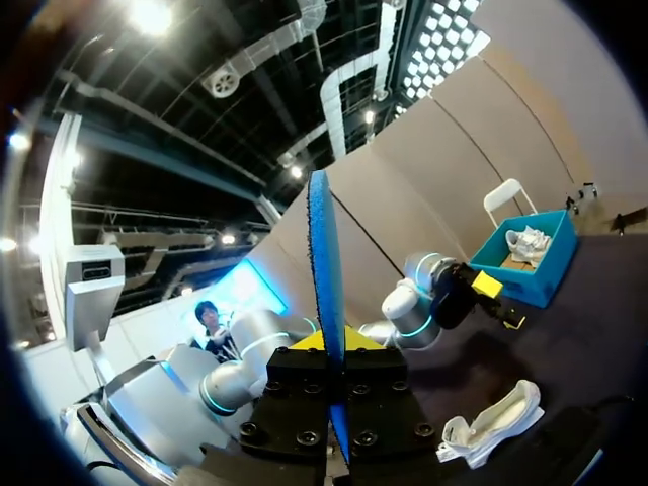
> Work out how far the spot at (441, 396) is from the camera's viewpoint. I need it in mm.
About 460mm
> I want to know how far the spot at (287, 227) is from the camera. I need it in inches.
About 79.1in
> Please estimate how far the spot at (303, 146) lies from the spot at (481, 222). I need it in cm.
About 517.1cm
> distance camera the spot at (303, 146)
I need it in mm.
About 5471mm
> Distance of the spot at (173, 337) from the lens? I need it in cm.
About 206.2cm
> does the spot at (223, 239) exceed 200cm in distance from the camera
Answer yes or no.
Yes
